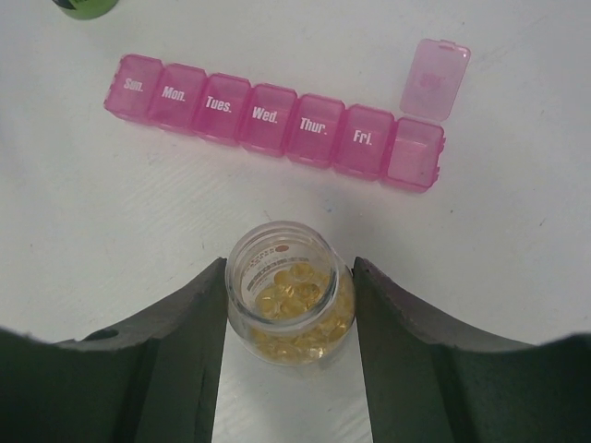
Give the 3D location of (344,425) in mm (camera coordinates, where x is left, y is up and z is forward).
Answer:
(-26, -109, 195)

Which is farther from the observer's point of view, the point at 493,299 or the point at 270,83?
the point at 270,83

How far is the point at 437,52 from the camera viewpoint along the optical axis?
188 millimetres

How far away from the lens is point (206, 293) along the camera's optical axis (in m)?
0.105

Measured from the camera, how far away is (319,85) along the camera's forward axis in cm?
23.2

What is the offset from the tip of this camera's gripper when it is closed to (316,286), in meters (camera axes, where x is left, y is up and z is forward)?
(-0.008, -0.002, -0.035)

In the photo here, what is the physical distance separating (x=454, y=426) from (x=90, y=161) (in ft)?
0.809

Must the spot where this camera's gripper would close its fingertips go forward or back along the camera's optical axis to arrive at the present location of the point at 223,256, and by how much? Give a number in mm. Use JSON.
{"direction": "forward", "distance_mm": 66}

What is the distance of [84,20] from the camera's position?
9.93 inches

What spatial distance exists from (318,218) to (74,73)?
19.6 cm

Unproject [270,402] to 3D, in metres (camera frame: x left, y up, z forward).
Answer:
(0.015, -0.098, 0.199)

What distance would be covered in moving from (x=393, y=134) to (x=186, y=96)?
123 mm

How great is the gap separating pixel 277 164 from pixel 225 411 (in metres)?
0.146

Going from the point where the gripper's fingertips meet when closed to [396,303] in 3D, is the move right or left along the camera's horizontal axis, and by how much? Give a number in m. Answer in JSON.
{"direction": "right", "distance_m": 0.028}

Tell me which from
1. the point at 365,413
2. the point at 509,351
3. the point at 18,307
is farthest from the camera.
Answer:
the point at 18,307

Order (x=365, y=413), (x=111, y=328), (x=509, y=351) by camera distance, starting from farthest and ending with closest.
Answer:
1. (x=365, y=413)
2. (x=111, y=328)
3. (x=509, y=351)

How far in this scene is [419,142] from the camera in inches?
7.81

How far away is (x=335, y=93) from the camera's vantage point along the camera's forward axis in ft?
0.755

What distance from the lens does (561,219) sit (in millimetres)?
208

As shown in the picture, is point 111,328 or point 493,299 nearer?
point 111,328

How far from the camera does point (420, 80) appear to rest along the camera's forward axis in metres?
0.195

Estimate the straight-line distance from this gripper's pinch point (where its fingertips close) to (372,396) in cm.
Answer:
5.7

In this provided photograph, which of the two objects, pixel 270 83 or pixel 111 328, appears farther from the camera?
pixel 270 83

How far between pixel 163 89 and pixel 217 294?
15.1cm

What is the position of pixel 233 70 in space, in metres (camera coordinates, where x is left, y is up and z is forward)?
(0.042, 0.103, 0.238)

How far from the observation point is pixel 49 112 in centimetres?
24.1

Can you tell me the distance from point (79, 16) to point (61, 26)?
17mm
